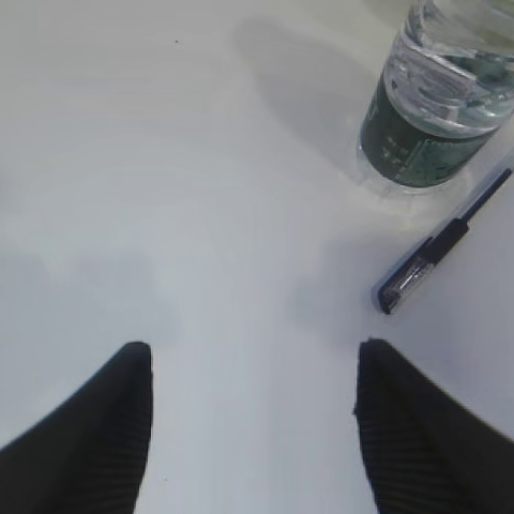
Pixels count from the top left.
[request] Tell me: which way should the gripper move sideways to avoid the bottle at x=466, y=59, left or right?
[reply] Left.
[request] Which lateral side of the fingertips, as seen in the photo, is the black pen at x=433, y=251 on?
[reply] Right.
[request] Quick one: is the bottle at x=466, y=59 farther from the lens than the black pen at x=433, y=251, or closer?
[reply] Closer.
[request] To drag the bottle at x=466, y=59 across to the black pen at x=433, y=251, does it go up or down in the image?
[reply] Down.
